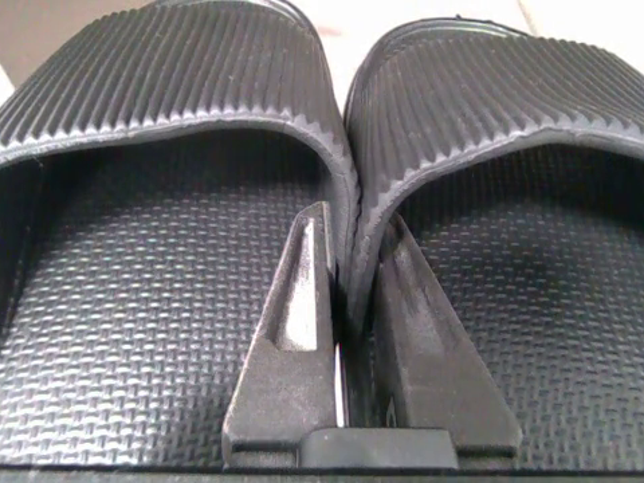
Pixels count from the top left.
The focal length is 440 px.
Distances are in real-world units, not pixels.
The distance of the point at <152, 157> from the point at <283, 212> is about 3 inches.
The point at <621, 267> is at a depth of 8 inches.
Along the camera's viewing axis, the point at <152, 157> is 9 inches out.
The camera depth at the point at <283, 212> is 9 inches.
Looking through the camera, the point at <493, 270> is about 8 inches away.
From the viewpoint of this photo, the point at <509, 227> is 9 inches away.
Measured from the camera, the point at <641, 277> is 8 inches away.
